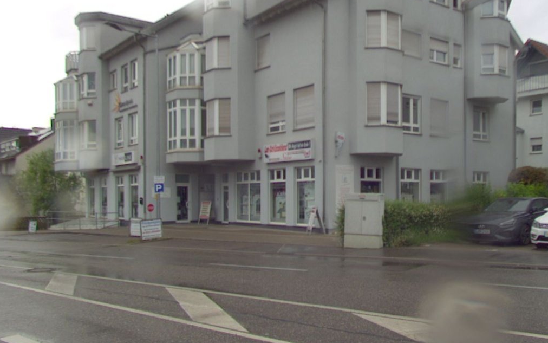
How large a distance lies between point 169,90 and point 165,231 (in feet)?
23.0

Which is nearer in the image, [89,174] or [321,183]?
[321,183]

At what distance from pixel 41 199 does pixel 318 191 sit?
85.2ft

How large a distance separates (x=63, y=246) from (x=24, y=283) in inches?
523

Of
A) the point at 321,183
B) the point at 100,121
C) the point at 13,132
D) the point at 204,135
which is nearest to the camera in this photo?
the point at 321,183

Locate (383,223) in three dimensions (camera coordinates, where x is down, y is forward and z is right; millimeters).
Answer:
(1442, 15298, 3135)

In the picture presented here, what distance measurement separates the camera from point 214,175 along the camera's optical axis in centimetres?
2884

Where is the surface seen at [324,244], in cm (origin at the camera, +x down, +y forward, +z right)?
(240, 1816, 172)

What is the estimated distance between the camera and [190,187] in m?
29.3

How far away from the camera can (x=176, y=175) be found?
28.8 meters

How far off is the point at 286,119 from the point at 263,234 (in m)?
4.91

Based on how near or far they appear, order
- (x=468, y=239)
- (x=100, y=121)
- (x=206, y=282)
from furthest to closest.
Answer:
(x=100, y=121) > (x=468, y=239) > (x=206, y=282)

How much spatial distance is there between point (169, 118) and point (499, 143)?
17220mm

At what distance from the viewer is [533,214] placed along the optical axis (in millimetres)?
13516

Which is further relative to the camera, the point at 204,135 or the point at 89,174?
the point at 89,174

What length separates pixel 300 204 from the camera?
23.1 meters

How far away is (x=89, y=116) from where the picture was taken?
32632mm

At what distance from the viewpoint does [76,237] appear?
2733 centimetres

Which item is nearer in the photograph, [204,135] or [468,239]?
[468,239]

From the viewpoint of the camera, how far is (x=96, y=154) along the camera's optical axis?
1276 inches

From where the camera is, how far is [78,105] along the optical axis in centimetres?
3422

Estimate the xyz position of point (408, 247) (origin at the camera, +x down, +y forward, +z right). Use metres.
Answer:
(2.16, 15.50, 3.92)

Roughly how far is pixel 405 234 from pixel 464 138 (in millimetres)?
12085
